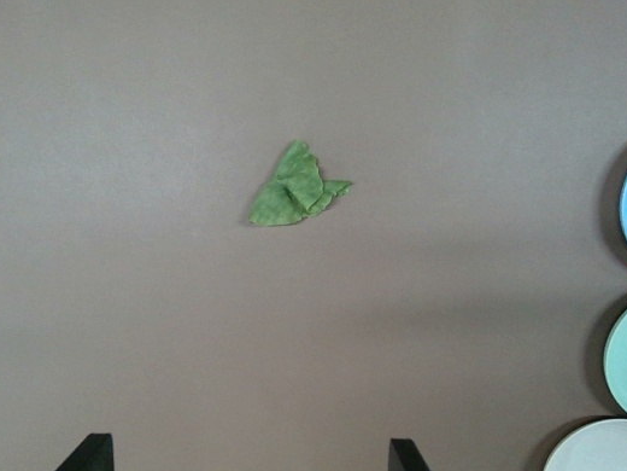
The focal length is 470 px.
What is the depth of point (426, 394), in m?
0.64
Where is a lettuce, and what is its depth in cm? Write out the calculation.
Location: (299, 185)
Edge pixels: (267, 226), (318, 167)
Apparent span = sqrt((318 - 267)^2 + (226 - 167)^2) = 78 px
Actual span: about 9.6 cm
Depth = focal length * actual span / apparent span = 470 * 9.6 / 78 = 57.8 cm
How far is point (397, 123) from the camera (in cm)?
57.4
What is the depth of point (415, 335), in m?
0.62
